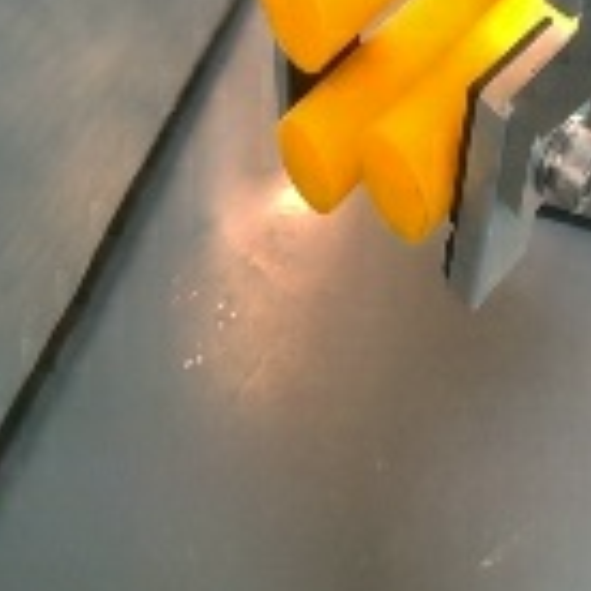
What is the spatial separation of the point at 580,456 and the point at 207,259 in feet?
0.52

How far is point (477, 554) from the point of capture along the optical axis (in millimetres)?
215

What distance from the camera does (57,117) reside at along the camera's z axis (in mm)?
282

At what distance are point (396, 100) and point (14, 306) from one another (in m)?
0.18

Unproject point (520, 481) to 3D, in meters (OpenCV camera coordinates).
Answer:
(0.078, 0.048, 0.225)

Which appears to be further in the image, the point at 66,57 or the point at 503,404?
the point at 66,57

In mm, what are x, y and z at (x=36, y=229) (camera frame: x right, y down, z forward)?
(-99, -19, 268)

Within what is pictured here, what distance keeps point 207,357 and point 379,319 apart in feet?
0.22

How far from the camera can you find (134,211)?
302 mm

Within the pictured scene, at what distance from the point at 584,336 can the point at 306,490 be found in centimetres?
11.5

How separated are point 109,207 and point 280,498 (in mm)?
121

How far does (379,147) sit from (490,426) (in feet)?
0.46

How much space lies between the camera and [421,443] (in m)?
0.24

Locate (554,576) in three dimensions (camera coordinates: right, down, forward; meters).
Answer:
(0.084, 0.068, 0.209)

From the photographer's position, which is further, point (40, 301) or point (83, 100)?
point (83, 100)

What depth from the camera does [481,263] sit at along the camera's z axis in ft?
0.40

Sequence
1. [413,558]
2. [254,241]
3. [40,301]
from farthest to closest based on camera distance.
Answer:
1. [254,241]
2. [40,301]
3. [413,558]

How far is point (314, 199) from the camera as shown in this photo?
0.435 ft

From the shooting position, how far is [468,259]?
123 millimetres

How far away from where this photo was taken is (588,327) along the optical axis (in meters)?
0.25

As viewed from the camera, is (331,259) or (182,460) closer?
(182,460)

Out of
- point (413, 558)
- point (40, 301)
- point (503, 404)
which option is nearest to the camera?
point (413, 558)

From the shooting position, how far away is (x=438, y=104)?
12.0 cm
